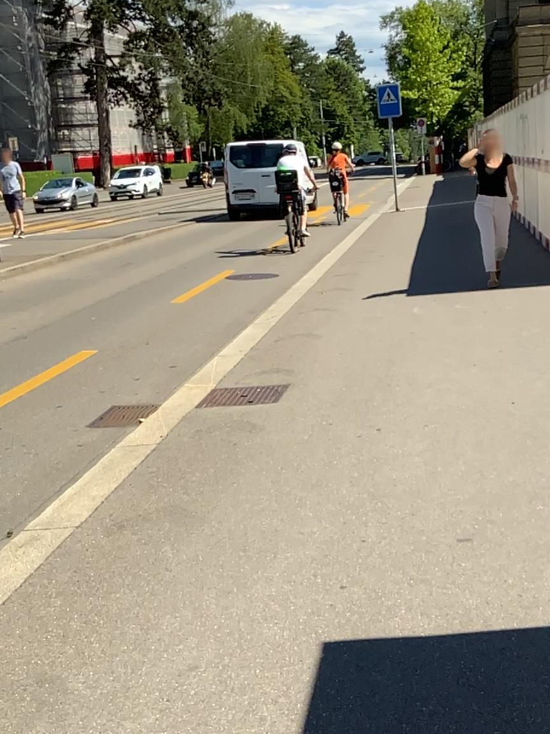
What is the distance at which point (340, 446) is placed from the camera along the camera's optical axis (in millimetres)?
4938

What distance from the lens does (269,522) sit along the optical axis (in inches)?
160

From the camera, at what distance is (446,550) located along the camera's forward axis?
3.61 m

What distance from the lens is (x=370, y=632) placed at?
306cm

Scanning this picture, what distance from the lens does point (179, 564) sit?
3.74 meters

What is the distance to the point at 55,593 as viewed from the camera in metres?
3.59

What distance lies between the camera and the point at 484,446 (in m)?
4.74

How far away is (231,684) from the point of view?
2.85m

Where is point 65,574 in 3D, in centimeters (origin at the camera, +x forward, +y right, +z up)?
(375, -76, -76)

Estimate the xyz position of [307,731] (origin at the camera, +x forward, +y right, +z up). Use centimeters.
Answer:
(256, 8, -93)

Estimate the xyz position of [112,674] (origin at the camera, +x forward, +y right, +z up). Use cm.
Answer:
(298, -47, -90)

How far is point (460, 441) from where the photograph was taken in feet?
15.9
